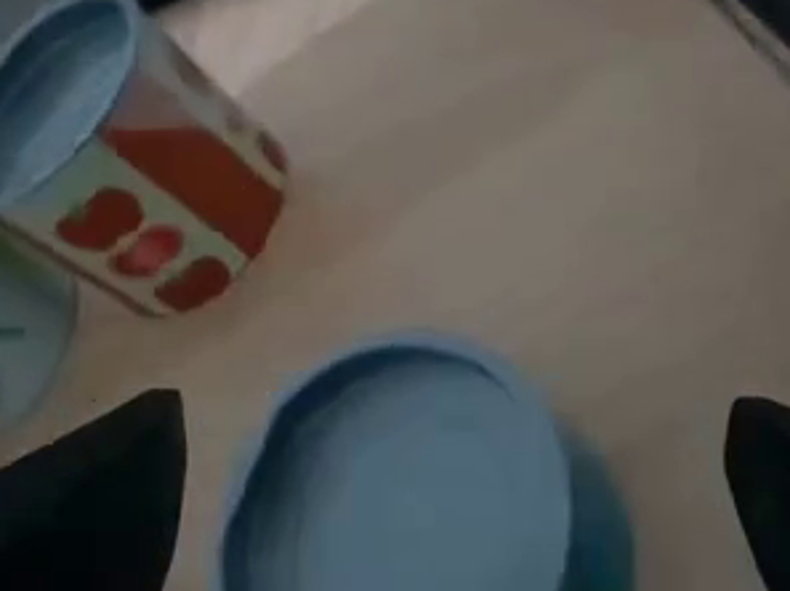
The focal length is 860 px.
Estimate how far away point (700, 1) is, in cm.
19.5
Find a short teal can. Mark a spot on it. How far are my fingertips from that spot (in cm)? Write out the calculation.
Where the fingertips would meet: at (479, 443), depth ≈ 11.0 cm
Short teal can: at (421, 539), depth ≈ 13.5 cm
Forward = object depth - fingertip depth = 13.5 - 11.0 = 2.5 cm
Right of the fingertips ≈ -0.7 cm
Down from the fingertips ≈ 2.0 cm
Total distance = √(forward² + right² + down²) = √(2.5² + (-0.7)² + 2.0²) = 3.3 cm
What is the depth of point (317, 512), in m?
0.146
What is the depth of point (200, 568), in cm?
18.7
